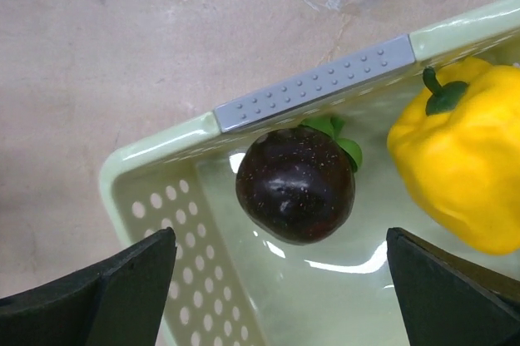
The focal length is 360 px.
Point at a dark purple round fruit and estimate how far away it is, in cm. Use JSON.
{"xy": [294, 183], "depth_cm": 17.0}
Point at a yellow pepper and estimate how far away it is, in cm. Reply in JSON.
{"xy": [477, 140], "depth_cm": 14.3}
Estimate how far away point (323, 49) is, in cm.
21.3
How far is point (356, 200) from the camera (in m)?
0.226
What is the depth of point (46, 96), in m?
0.247
